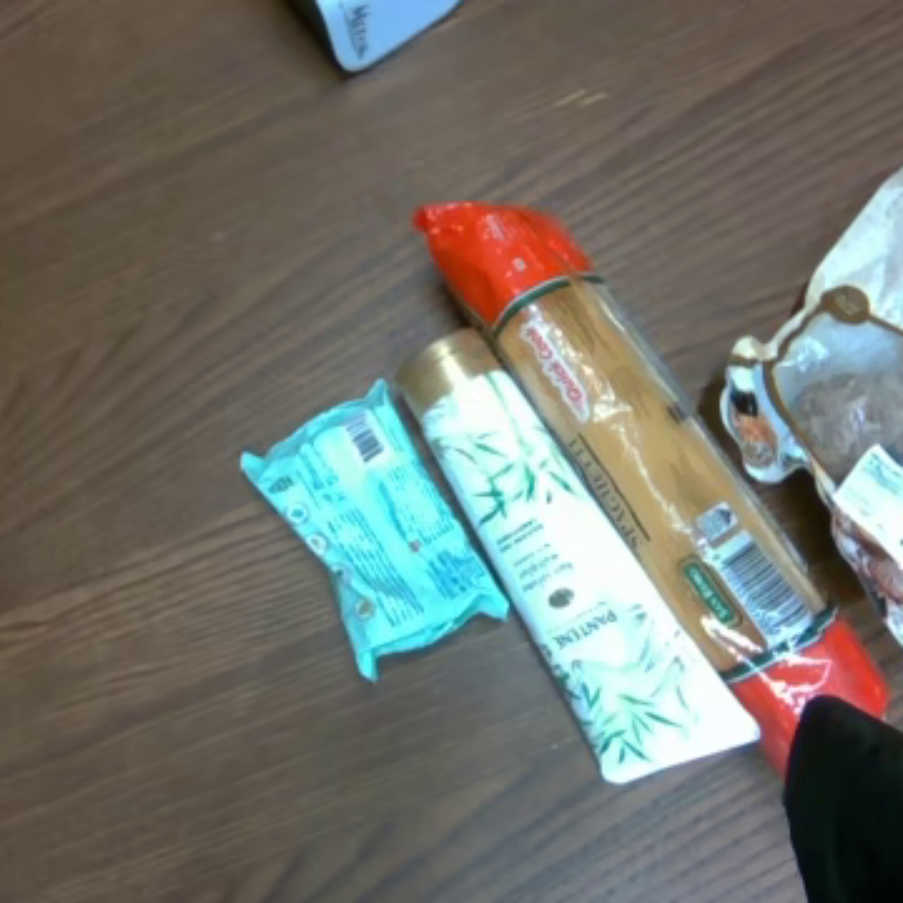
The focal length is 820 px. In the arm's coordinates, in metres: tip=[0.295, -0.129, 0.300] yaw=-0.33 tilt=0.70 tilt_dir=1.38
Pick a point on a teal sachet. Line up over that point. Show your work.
Teal sachet: pixel (377, 522)
Spot straight below the gripper: (416, 671)
Error right in the image ≈ -0.018 m
Error up in the image ≈ 0.069 m
Image right, in the arm's axes = (cos(yaw), sin(yaw)) = (cos(-0.33), sin(-0.33)) = (0.946, -0.324)
Image up, in the arm's axes = (-sin(yaw), cos(yaw)) = (0.324, 0.946)
Move = error right × image right + error up × image up = -0.018 × (0.946, -0.324) + 0.069 × (0.324, 0.946) = (0.005, 0.071) m
Goal = tip + move = (0.295, -0.129) + (0.005, 0.071) = (0.300, -0.058) m
Distance to move = √(0.005² + 0.071²) = 0.071 m
Lined up before the move (within 0.02 m)? 0.071 ≥ 0.02, so no
